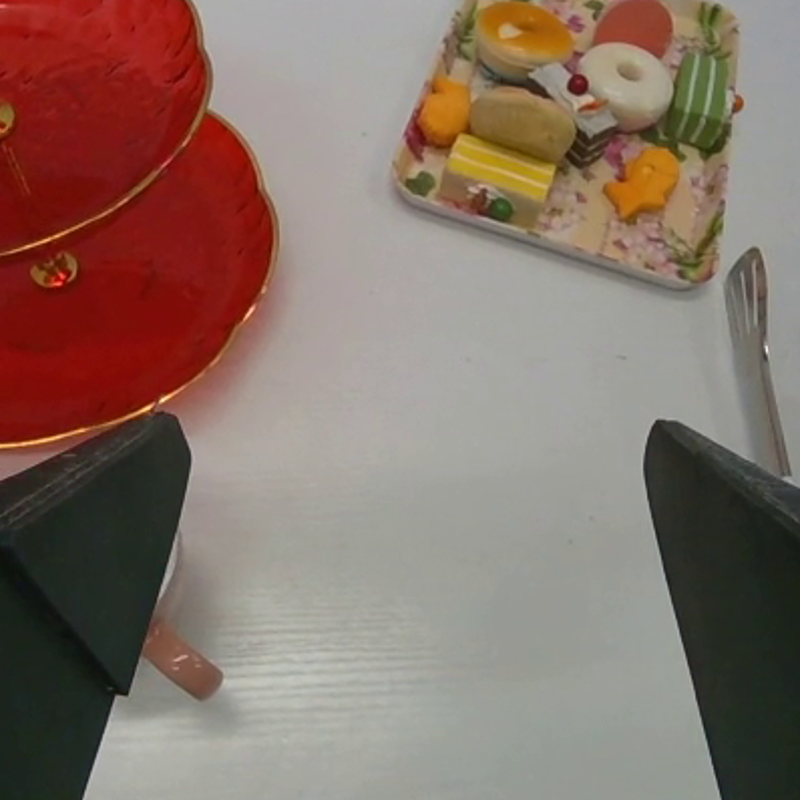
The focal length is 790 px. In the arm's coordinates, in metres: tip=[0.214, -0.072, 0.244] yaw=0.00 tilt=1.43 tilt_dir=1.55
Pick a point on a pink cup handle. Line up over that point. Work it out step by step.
Pink cup handle: at (179, 662)
Where the gripper would land: (347, 655)
Offset right in the picture ≈ -0.062 m
Offset up in the picture ≈ -0.017 m
Picture right, in the arm's axes = (cos(yaw), sin(yaw)) = (cos(0.00), sin(0.00)) = (1.000, 0.000)
Picture up, in the arm's axes = (-sin(yaw), cos(yaw)) = (0.000, 1.000)
Move = offset right × picture right + offset up × picture up = -0.062 × (1.000, 0.000) + (-0.017) × (0.000, 1.000) = (-0.062, -0.017) m
Target = tip + move = (0.214, -0.072) + (-0.062, -0.017) = (0.152, -0.089) m
Distance to move = √((-0.062)² + (-0.017)²) = 0.064 m
Lined up already (within 0.02 m)? 0.064 ≥ 0.02, so no
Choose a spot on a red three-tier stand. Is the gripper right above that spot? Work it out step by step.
Red three-tier stand: at (9, 159)
Where the gripper would land: (347, 655)
Offset right in the picture ≈ -0.162 m
Offset up in the picture ≈ 0.173 m
Picture right, in the arm's axes = (cos(yaw), sin(yaw)) = (cos(0.00), sin(0.00)) = (1.000, 0.000)
Picture up, in the arm's axes = (-sin(yaw), cos(yaw)) = (0.000, 1.000)
Move = offset right × picture right + offset up × picture up = -0.162 × (1.000, 0.000) + 0.173 × (0.000, 1.000) = (-0.162, 0.173) m
Target = tip + move = (0.214, -0.072) + (-0.162, 0.173) = (0.052, 0.101) m
Distance to move = √((-0.162)² + 0.173²) = 0.237 m
Lined up (within 0.02 m)? 0.237 ≥ 0.02, so no
